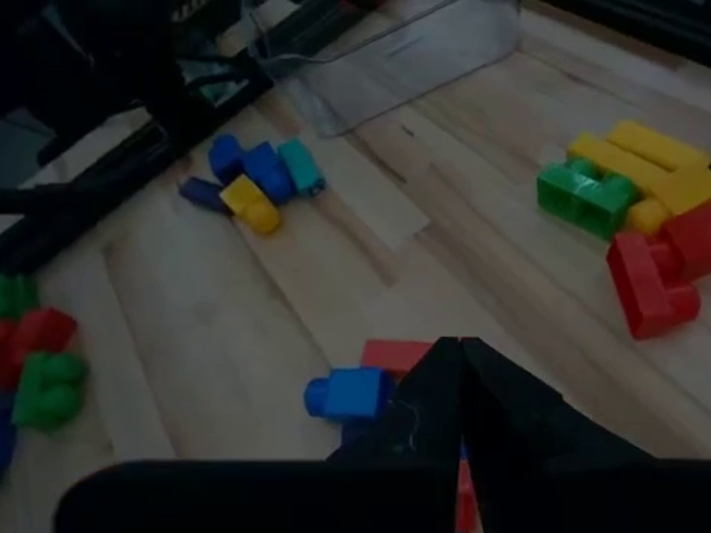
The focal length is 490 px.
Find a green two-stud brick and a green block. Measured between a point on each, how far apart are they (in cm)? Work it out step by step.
Green two-stud brick: at (589, 201), depth ≈ 34.0 cm
Green block: at (53, 375), depth ≈ 42.2 cm
Offset across the image ≈ 45.5 cm
Depth offset = 42.2 − 34.0 = 8.2 cm
Distance = √(offset across the image² + depth offset²) = √(45.5² + 8.2²) = 46.2 cm
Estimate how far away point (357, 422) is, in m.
0.321
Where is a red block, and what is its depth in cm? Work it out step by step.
Pixel: (660, 301)
Opposite edges: (636, 233), (670, 329)
Apparent size = √((670 − 636)² + (329 − 233)²) = 102 px
Actual size ≈ 6.3 cm
Depth = focal length × actual size ÷ apparent size = 490 × 6.3 ÷ 102 = 30.3 cm
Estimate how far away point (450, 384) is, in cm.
8.0
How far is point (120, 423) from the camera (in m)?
0.408
